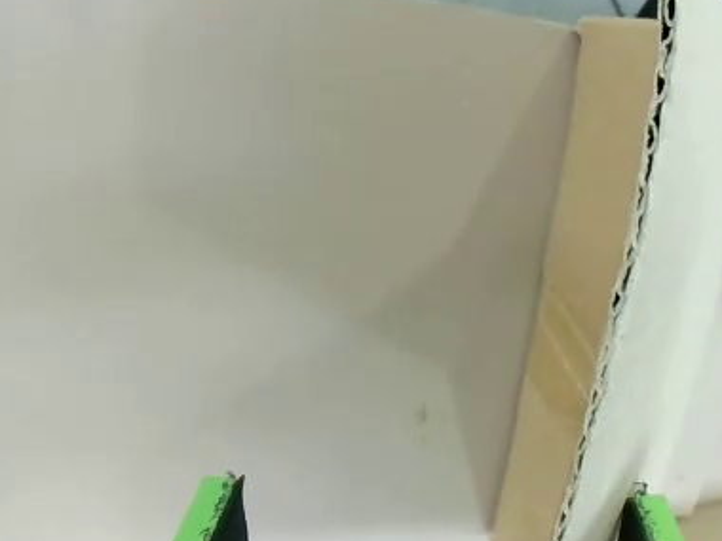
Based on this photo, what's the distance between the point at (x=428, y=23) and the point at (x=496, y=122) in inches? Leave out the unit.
1.9
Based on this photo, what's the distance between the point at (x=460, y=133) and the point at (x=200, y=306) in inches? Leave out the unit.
4.7
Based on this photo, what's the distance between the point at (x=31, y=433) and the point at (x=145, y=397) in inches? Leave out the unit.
2.1
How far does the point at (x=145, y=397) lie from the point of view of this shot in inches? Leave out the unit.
10.5
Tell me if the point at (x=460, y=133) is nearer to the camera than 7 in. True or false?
false
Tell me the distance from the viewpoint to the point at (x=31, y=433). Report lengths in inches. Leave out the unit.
10.2
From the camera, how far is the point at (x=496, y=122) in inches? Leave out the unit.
10.3
